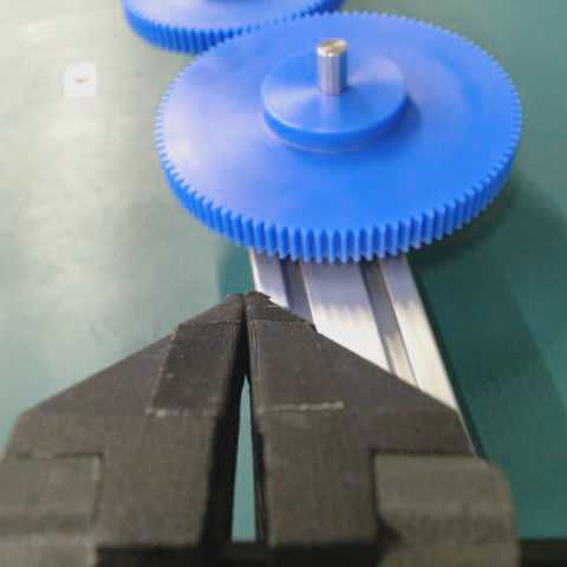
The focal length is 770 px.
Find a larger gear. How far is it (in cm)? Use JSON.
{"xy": [300, 171], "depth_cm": 30.3}
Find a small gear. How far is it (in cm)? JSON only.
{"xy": [189, 26], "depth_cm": 37.8}
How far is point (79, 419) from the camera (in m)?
0.09
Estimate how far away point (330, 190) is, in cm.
29.4
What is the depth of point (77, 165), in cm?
40.2
